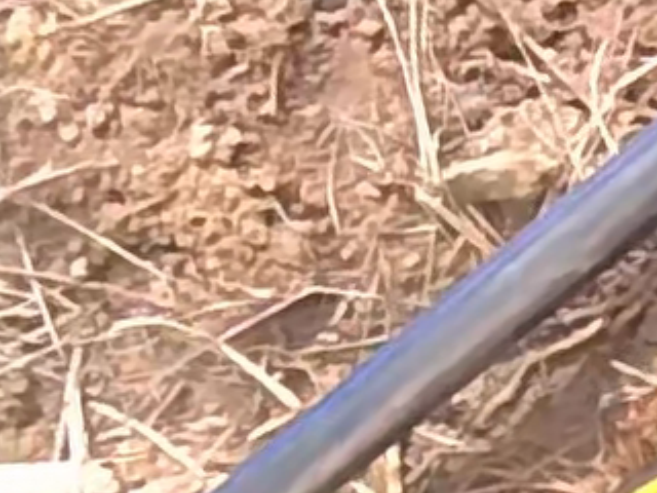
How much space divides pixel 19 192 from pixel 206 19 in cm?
10.1

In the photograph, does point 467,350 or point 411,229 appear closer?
point 467,350

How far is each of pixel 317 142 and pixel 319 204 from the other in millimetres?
23

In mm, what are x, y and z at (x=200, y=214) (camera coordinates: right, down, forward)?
(-47, -12, 498)

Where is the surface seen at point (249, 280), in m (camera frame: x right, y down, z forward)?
(-0.029, 0.012, 0.494)

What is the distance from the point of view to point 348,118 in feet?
1.61

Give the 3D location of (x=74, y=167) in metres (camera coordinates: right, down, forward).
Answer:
(-0.096, -0.030, 0.516)

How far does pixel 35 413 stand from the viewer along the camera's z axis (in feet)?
1.80

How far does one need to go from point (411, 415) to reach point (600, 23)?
0.17 metres

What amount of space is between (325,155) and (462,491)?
0.440ft

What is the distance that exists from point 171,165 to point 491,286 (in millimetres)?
143

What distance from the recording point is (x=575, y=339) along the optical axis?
18.79 inches

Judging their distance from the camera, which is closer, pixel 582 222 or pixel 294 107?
pixel 582 222

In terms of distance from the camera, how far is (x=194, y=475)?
0.51 metres

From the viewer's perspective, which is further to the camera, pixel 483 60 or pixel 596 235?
pixel 483 60

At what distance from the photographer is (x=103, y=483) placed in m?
0.52

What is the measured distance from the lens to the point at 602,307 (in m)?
0.47

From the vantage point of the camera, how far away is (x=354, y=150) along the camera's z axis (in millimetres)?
491

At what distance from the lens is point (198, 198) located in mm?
497

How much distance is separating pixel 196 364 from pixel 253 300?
1.58 inches

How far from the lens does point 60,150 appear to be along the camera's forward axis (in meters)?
0.52
